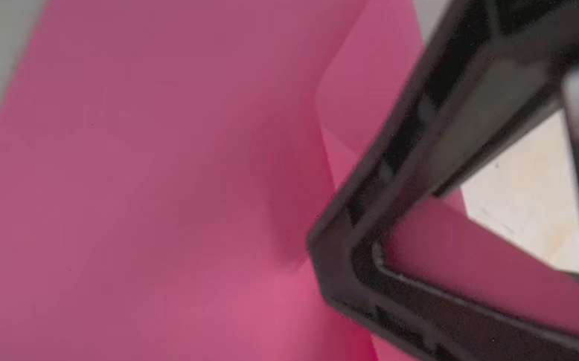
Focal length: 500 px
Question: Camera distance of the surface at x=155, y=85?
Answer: Roughly 11.4 cm

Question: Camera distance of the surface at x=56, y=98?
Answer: Roughly 10.9 cm

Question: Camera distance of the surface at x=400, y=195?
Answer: Roughly 7.7 cm

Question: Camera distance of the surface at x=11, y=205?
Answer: Roughly 10.4 cm

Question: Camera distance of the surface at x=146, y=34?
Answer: Roughly 11.5 cm

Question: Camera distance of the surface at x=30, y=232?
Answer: Roughly 10.4 cm

